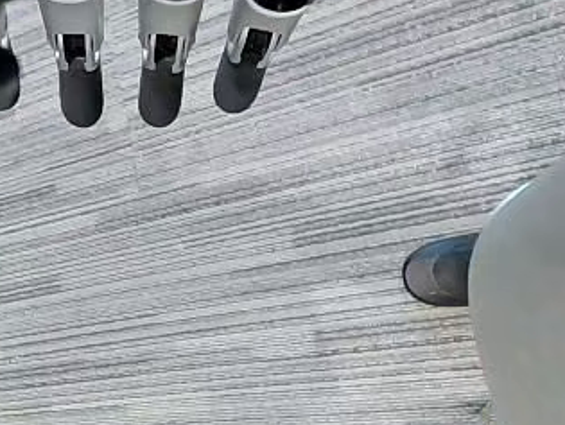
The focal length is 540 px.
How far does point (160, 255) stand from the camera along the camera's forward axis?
2.148ft

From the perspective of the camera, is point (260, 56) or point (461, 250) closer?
point (260, 56)

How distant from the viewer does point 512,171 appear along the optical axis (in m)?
0.579

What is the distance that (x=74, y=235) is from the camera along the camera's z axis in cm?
68.1

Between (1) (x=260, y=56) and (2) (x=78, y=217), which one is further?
(2) (x=78, y=217)

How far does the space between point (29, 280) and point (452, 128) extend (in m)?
0.548

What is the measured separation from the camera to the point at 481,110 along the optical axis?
1.917 ft

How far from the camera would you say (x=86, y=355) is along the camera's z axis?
26.72 inches

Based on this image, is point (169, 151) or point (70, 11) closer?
point (70, 11)

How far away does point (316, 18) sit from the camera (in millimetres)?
611

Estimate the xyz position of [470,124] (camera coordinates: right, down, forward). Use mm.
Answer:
(177, -87, 586)

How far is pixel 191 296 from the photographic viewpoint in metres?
0.648

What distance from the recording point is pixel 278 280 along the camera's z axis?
24.65 inches

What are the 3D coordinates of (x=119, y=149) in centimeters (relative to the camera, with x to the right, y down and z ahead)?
(-20.6, -8.0, 66.5)

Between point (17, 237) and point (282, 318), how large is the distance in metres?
0.380

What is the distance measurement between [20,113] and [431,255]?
546 mm

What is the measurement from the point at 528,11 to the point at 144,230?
18.02 inches

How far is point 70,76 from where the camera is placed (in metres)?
0.148

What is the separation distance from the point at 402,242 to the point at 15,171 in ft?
1.657

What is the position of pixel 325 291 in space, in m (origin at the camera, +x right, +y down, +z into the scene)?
(0.042, 0.084, 0.616)

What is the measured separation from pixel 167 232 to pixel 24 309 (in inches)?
9.64
